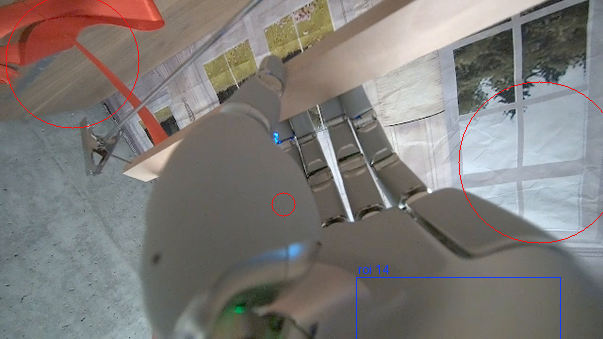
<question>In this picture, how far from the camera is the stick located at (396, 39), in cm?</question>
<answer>9.8 cm</answer>
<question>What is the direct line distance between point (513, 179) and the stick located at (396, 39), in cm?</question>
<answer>50.3 cm</answer>
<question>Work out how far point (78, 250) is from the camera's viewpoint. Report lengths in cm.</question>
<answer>67.1 cm</answer>
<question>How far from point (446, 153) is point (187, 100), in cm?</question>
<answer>68.0 cm</answer>
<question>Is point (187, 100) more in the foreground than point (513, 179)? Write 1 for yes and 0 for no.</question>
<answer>0</answer>
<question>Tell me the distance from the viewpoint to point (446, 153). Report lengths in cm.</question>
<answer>44.0 cm</answer>
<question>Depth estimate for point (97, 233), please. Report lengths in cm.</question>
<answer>71.9 cm</answer>
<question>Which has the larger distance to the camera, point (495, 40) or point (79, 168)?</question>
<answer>point (79, 168)</answer>
